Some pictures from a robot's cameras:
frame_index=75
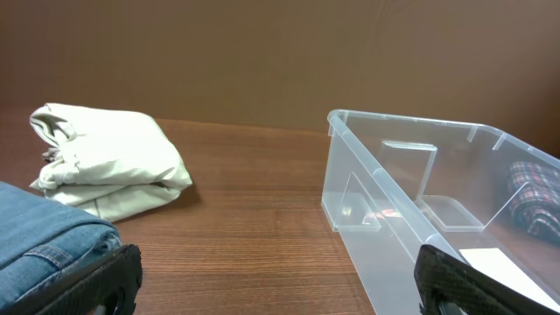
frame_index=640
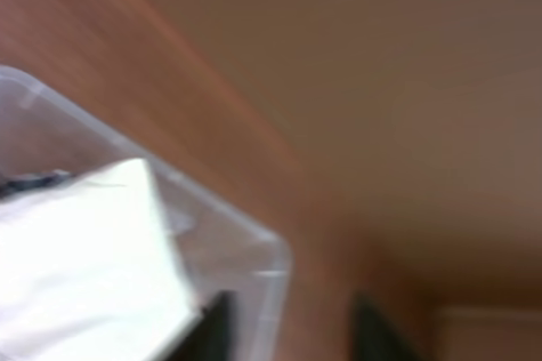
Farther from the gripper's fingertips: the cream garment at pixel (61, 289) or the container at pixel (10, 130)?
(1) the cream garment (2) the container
2
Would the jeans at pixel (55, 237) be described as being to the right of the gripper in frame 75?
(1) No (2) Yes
1
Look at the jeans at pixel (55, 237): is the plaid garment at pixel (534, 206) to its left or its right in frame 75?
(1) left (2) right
2
